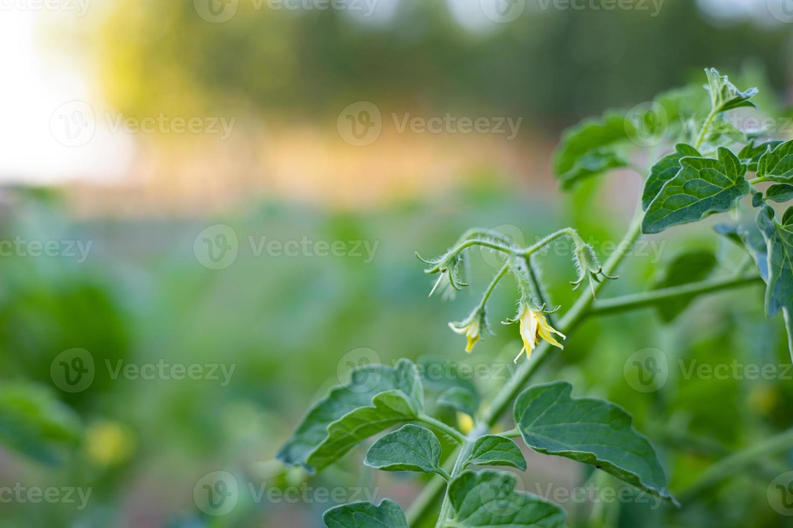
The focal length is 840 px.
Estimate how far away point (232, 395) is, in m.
0.676
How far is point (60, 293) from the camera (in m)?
0.639
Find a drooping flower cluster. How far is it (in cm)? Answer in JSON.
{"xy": [523, 278], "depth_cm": 22.7}
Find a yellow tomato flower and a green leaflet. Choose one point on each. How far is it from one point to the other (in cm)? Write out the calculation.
Yellow tomato flower: pixel (535, 331), depth ≈ 22.6 cm
Green leaflet: pixel (588, 433), depth ≈ 22.8 cm
Difference in the image plane ≈ 3.1 cm
Depth difference = 22.8 - 22.6 = 0.2 cm
Distance = √(difference in the image plane² + depth difference²) = √(3.1² + 0.2²) = 3.1 cm
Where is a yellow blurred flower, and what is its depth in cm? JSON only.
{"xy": [109, 443], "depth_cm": 53.3}
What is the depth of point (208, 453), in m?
0.633
